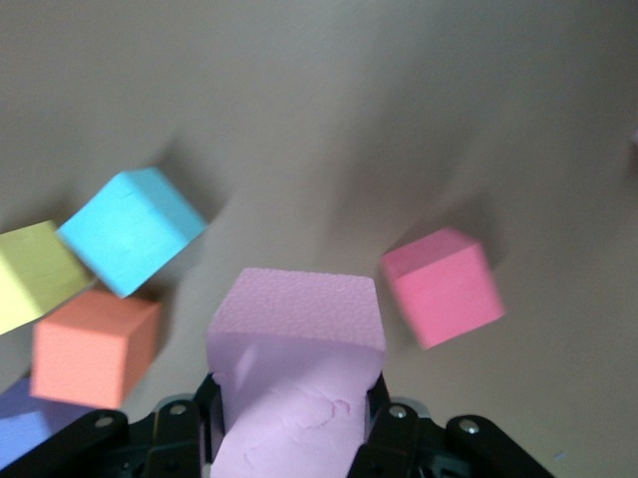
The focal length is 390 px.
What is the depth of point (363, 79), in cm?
28.8
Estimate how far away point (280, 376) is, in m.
0.132
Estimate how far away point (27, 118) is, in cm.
28.6
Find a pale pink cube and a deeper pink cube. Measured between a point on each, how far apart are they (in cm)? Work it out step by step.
Pale pink cube: at (295, 328), depth ≈ 13.3 cm
Deeper pink cube: at (443, 288), depth ≈ 26.8 cm
Gap in the image plane ≈ 9.3 cm
Depth gap = 26.8 - 13.3 = 13.5 cm
Total distance = √(gap in the image plane² + depth gap²) = √(9.3² + 13.5²) = 16.4 cm
